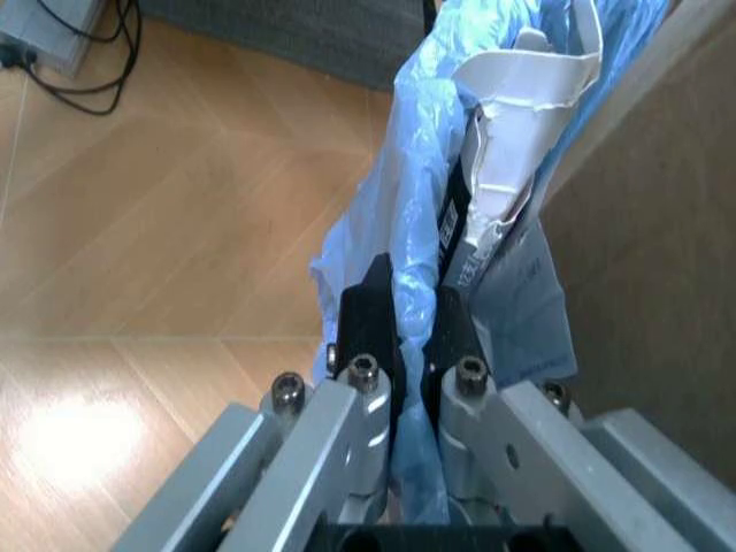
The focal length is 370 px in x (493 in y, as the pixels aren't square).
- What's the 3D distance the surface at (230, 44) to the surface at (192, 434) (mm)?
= 778
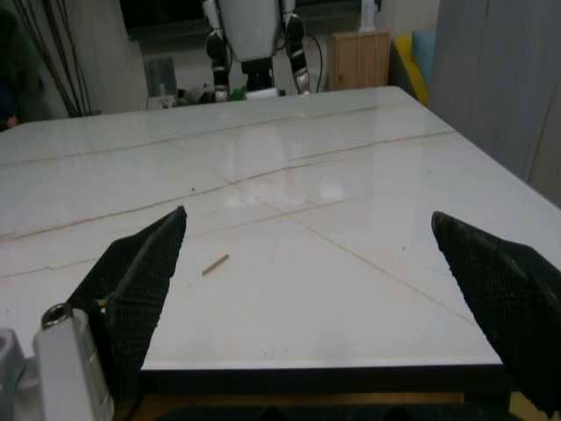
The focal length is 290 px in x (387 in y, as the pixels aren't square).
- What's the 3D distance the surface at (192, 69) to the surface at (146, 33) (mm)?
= 393
